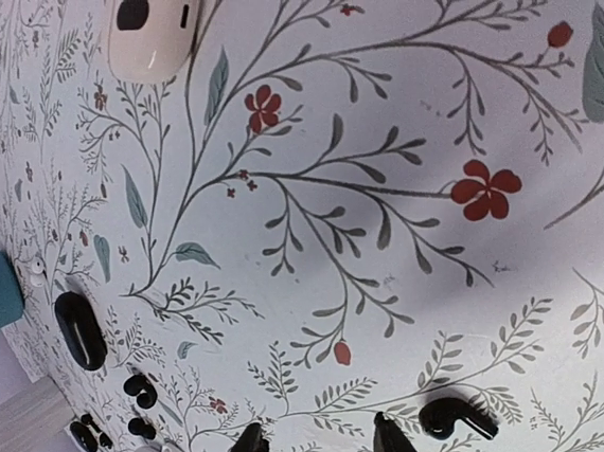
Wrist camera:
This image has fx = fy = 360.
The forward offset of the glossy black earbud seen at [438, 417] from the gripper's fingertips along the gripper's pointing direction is 0.020 meters.
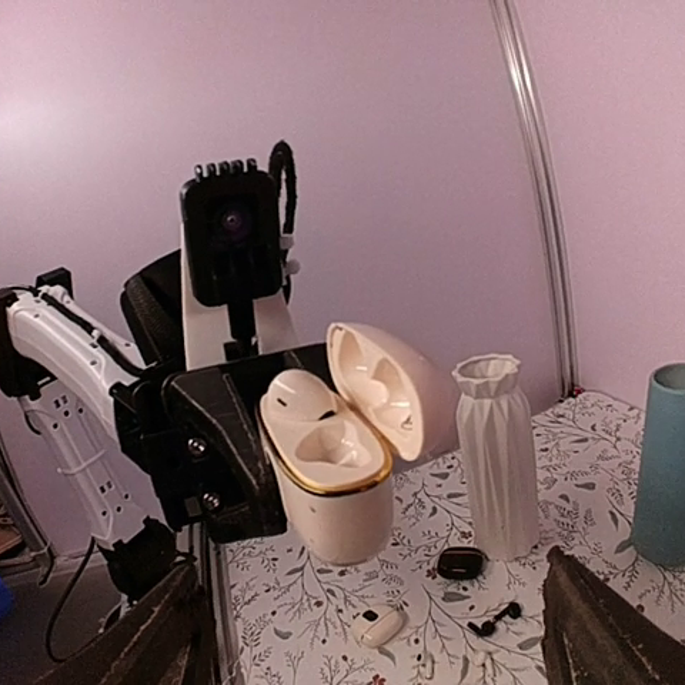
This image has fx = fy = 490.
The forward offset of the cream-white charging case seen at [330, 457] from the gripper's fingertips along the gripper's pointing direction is 0.025 meters.
